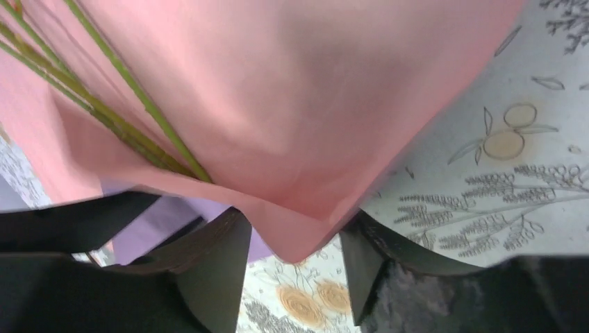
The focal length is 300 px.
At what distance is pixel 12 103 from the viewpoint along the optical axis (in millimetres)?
338

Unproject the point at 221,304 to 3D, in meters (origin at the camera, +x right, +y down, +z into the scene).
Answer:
(-0.021, 0.037, 0.082)

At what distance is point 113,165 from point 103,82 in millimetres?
58

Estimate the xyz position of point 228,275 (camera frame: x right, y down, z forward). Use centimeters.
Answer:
(-2.1, 3.2, 9.1)

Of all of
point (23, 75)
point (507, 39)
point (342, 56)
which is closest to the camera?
point (507, 39)

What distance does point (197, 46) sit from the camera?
5.77 inches

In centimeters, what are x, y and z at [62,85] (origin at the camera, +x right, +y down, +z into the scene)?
(-17.8, -6.4, 22.5)

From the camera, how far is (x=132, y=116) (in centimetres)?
20.4

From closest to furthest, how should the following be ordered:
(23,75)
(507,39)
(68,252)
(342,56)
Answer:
(507,39)
(342,56)
(68,252)
(23,75)

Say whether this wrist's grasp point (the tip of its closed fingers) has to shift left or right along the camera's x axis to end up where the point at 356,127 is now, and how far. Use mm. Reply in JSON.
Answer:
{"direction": "right", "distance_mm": 25}

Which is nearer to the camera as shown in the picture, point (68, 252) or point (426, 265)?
point (426, 265)

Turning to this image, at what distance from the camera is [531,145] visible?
0.096 m

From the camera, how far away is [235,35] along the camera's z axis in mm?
133

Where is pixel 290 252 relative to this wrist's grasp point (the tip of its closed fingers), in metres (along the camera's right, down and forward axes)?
(-0.003, 0.023, 0.000)

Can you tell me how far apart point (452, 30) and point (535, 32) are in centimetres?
2.1

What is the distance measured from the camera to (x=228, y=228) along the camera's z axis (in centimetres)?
10.2

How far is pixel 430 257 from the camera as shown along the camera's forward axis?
0.079 metres

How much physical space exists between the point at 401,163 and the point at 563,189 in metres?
0.053

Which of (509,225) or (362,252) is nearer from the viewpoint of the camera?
(362,252)

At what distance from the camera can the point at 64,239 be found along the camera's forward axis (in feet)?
0.547

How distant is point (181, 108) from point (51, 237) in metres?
0.097

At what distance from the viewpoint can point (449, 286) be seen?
43 mm

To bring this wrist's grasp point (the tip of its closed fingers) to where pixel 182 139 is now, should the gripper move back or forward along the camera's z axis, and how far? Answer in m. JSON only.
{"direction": "forward", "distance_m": 0.040}

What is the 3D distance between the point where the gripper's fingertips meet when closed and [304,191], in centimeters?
0.9

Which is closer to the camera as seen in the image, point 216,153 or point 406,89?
point 406,89

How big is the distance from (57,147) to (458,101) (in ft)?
1.313

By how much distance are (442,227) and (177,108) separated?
155 millimetres
